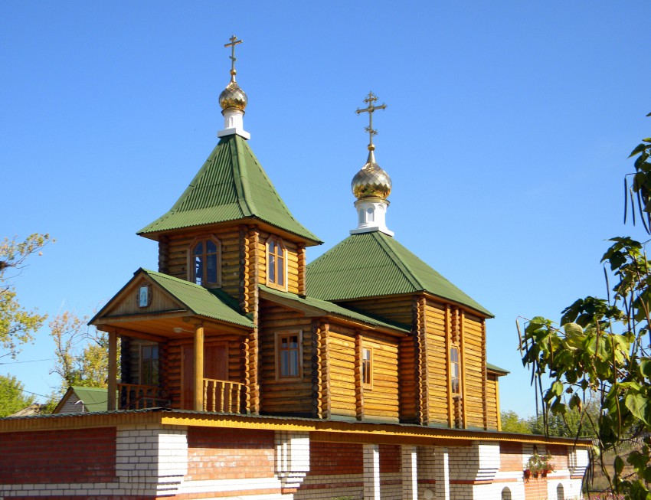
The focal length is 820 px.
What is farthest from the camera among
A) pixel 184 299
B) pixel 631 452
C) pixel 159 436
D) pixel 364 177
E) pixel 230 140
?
pixel 364 177

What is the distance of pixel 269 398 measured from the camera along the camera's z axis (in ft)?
65.0

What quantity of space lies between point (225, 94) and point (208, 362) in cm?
760

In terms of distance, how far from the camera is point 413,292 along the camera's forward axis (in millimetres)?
23281

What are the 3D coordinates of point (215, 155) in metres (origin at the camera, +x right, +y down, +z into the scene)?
(-3.02, -2.61, 22.64)

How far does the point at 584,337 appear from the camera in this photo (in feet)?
17.6

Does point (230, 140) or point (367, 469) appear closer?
point (367, 469)

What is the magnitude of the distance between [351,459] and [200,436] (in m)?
8.66

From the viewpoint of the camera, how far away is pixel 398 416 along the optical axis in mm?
23203

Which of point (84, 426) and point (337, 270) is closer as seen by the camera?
point (84, 426)

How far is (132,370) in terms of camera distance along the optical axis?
67.6 feet

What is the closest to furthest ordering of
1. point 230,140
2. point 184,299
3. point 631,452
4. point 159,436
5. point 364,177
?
1. point 631,452
2. point 159,436
3. point 184,299
4. point 230,140
5. point 364,177

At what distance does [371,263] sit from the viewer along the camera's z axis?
2564 centimetres

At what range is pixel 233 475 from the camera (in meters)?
15.1

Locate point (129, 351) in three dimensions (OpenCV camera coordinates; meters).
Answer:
(-4.95, 2.56, 20.86)

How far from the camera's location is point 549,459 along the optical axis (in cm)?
2762

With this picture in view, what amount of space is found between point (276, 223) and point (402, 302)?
519 cm

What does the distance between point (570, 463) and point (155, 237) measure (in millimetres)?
18702

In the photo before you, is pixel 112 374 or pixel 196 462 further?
pixel 112 374

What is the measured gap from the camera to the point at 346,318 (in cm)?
1991

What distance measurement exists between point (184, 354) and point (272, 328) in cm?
220

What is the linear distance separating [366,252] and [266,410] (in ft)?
26.5

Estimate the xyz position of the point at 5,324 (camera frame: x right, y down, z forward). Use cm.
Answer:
(-1308, 304, 3372)
